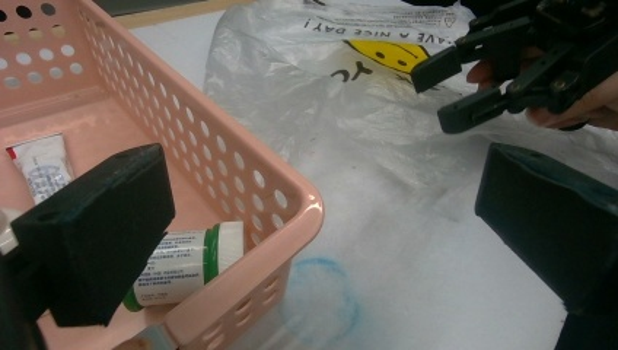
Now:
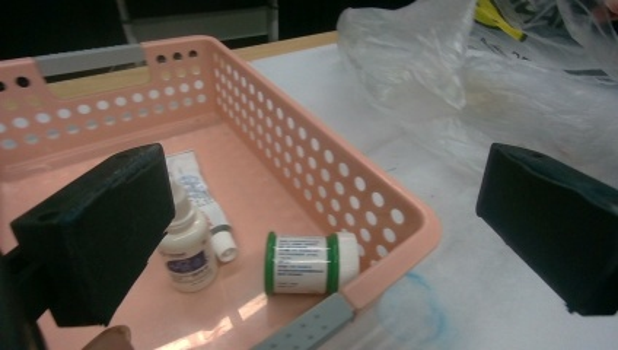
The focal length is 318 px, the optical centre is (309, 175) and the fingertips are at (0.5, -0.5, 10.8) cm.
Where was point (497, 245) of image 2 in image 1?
[422, 217]
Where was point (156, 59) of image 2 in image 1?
out of view
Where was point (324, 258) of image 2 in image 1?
[199, 259]
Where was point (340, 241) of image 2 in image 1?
[220, 234]
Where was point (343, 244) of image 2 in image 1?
[224, 238]
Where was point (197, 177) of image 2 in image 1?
[58, 166]
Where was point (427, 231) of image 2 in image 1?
[309, 214]
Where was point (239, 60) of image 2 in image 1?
[111, 22]
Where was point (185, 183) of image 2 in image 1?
[38, 175]
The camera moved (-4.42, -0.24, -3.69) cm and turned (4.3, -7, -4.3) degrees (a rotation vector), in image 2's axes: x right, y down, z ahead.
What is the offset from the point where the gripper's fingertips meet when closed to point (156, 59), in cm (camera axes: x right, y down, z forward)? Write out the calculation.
Match in image 1: out of view, so can't triangulate
Depth by eye ≈ 29.6 cm
Right of the camera ≈ -14.4 cm
Down from the camera ≈ -11.0 cm
From the fingertips = (right, down, depth) − fingertips = (-14.4, -11.0, 29.6) − (0.5, -0.5, 10.8) = (-14.9, -10.5, 18.8) cm
Would closing now pinch that exact spot? no
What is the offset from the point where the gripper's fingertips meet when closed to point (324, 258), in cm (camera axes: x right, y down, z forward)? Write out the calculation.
Match in image 1: (199, 259)
Lens distortion: small
Corrected for the turn = (199, 259) rotated by (-4.3, 7, 4.3) degrees = (232, 275)
Parallax in x = 232 − 324 = -92 px
Pixels from centre = 232 − 309 = -77 px
Depth = (focal length × move right − pixels from centre × move ahead) ÷ parallax = (318 × (-4.42) − (-77) × (-3.69)) ÷ (-92) = (-1405.56 − 284.13) ÷ (-92) = -1689.69 ÷ (-92) = 18.4 cm
Right of the camera = (x − centre x) × depth ÷ focal length = (324 − 309) × 18.4 ÷ 318 = 0.9 cm
Down from the camera = (y − centre y) × depth ÷ focal length = (258 − 175) × 18.4 ÷ 318 = 4.8 cm
From the fingertips = (right, down, depth) − fingertips = (0.9, 4.8, 18.4) − (0.5, -0.5, 10.8) = (0.4, 5.3, 7.6) cm
Would closing now pinch that exact spot? no
